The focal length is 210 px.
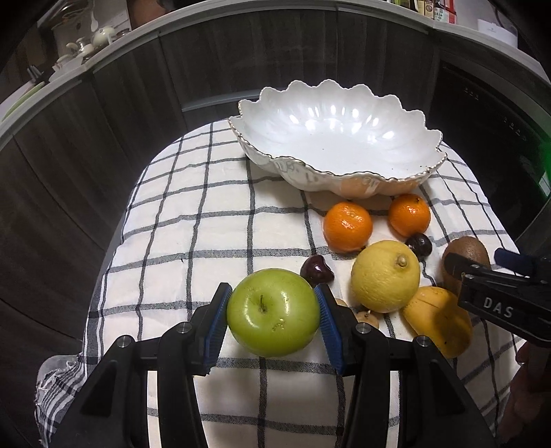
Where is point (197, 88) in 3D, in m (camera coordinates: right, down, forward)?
(-0.279, -0.537, 0.609)

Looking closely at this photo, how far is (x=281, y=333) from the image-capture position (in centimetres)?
8.4

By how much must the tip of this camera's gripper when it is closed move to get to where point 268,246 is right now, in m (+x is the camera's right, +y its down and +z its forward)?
(-0.005, -0.023, 0.074)

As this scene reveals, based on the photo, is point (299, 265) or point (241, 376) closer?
point (241, 376)

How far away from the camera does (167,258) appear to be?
20.4 cm

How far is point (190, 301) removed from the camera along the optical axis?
17.6cm

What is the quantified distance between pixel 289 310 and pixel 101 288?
0.770 ft

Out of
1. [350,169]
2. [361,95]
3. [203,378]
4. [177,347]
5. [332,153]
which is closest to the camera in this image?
[177,347]

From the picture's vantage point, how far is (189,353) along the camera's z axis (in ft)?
0.21

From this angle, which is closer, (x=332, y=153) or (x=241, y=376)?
(x=241, y=376)

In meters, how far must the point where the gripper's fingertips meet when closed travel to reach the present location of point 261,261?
0.07

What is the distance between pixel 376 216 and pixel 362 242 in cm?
5.9

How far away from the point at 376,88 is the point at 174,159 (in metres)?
0.74

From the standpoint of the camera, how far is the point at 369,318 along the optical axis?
0.14m

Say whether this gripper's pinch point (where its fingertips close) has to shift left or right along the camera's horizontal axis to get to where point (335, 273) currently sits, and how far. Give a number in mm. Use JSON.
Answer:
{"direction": "right", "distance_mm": 55}

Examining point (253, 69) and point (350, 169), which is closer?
point (350, 169)

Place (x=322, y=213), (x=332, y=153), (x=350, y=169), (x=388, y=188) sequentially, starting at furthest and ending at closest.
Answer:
(x=332, y=153) → (x=350, y=169) → (x=322, y=213) → (x=388, y=188)

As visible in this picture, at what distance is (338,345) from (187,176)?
11.41 inches

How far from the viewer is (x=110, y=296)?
0.587 ft

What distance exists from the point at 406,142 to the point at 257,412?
0.37m

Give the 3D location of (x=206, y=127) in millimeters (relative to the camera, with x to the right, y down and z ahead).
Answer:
(-135, -215, 376)

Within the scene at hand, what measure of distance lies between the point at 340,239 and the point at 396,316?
86 millimetres

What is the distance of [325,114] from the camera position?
0.33 meters

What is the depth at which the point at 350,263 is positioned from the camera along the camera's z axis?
7.30 inches

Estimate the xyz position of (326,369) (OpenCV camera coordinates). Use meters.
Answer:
(0.040, 0.103, 0.133)

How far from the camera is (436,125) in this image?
56.4cm

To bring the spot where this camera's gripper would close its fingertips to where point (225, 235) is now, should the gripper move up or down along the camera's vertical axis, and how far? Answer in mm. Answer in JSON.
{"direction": "up", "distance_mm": 33}
